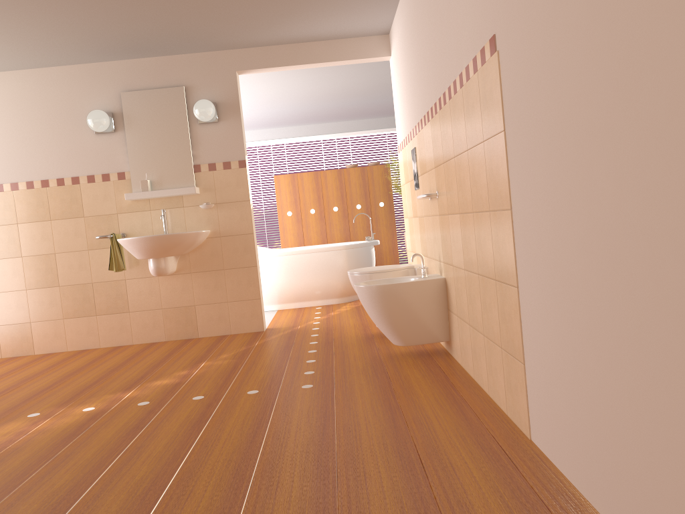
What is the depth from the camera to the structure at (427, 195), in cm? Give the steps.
Opposite edges: (416, 198), (438, 194)
Physical size across the line of sight ≈ 12.9 cm
Size in pixels = √((438 − 416)² + (198 − 194)²) = 22 px
Focal length ≈ 590 px
Depth = focal length × physical size ÷ size in pixels = 590 × 12.9 ÷ 22 = 346.0 cm
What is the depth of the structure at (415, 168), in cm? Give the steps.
Opposite edges: (413, 147), (417, 189)
Physical size across the line of sight ≈ 28.5 cm
Size in pixels = √((417 − 413)² + (189 − 147)²) = 42 px
Depth = focal length × physical size ÷ size in pixels = 590 × 28.5 ÷ 42 = 400.4 cm
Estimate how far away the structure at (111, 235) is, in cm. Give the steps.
Opposite edges: (95, 236), (125, 235)
Physical size across the line of sight ≈ 23.4 cm
Size in pixels = √((125 − 95)² + (236 − 235)²) = 30 px
Depth = focal length × physical size ÷ size in pixels = 590 × 23.4 ÷ 30 = 460.2 cm
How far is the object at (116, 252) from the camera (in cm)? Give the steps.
Opposite edges: (114, 233), (113, 271)
Physical size across the line of sight ≈ 29.2 cm
Size in pixels = √((114 − 113)² + (271 − 233)²) = 38 px
Depth = focal length × physical size ÷ size in pixels = 590 × 29.2 ÷ 38 = 453.4 cm
